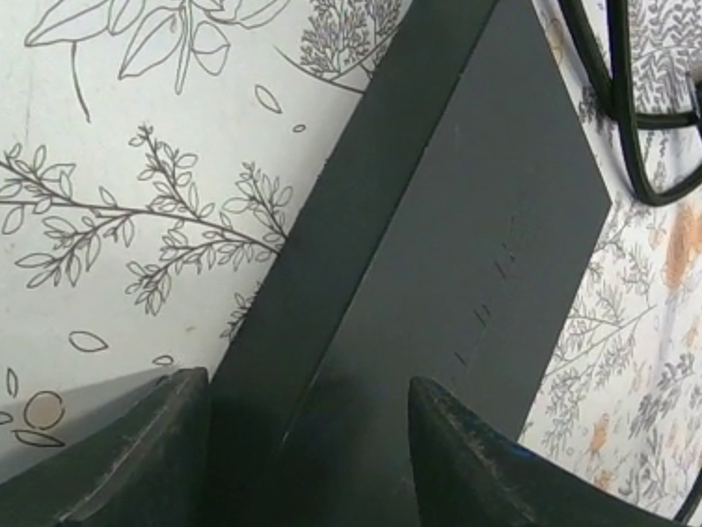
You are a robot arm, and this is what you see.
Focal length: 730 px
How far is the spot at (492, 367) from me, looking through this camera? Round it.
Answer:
about 20 cm
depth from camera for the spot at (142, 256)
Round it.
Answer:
about 14 cm
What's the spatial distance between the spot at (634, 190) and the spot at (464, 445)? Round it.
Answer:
about 25 cm
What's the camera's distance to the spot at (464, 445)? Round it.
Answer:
about 10 cm
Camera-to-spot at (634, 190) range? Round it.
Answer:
about 32 cm
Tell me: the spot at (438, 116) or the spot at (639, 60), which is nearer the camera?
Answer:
the spot at (438, 116)
